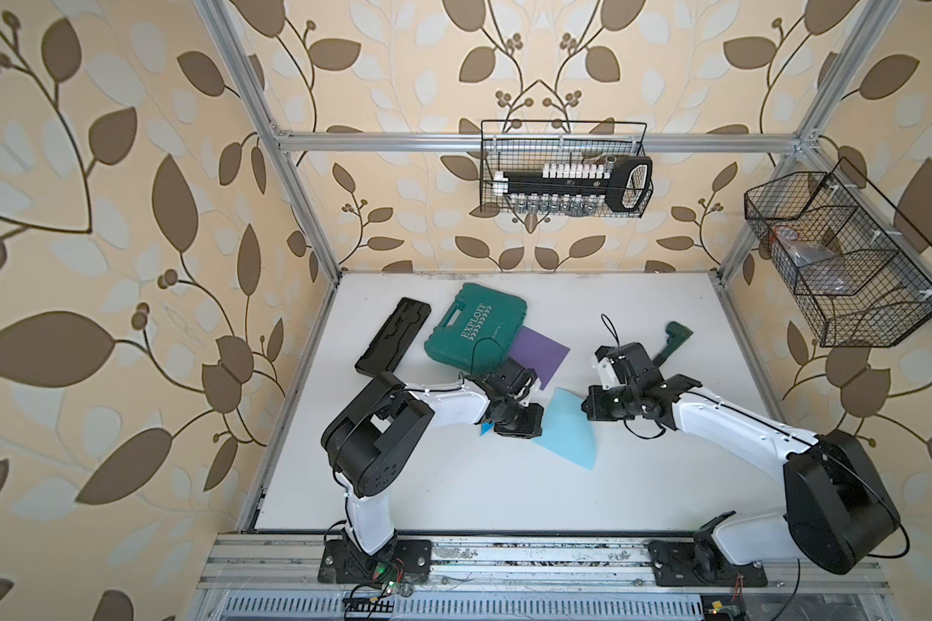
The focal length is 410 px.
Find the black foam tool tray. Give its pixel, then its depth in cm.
(386, 352), 103.7 cm
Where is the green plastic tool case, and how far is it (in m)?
(478, 332), 1.029 m
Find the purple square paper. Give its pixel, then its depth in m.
(532, 350), 1.095 m
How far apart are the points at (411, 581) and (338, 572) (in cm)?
13.1
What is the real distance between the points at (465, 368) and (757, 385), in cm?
71.5
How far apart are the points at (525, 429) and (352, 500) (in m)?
0.369
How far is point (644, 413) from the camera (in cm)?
65.6
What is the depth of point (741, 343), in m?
1.084
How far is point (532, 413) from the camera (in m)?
0.828
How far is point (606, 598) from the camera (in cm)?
71.2
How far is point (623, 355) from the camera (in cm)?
70.0
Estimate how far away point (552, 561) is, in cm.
75.9
